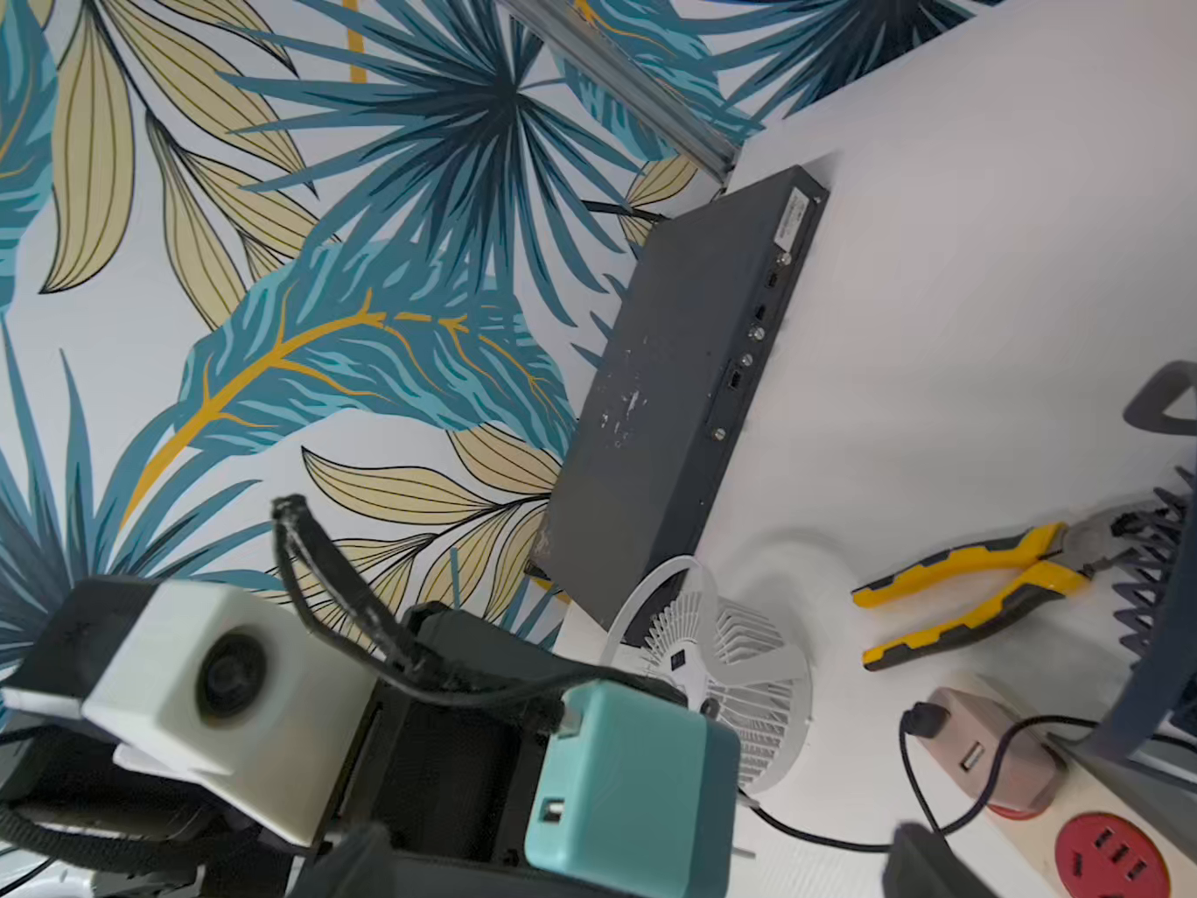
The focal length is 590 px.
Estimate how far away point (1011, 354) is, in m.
0.358
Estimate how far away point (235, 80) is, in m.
0.564
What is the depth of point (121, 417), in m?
0.573
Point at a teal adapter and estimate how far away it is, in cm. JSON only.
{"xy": [634, 803], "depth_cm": 13.4}
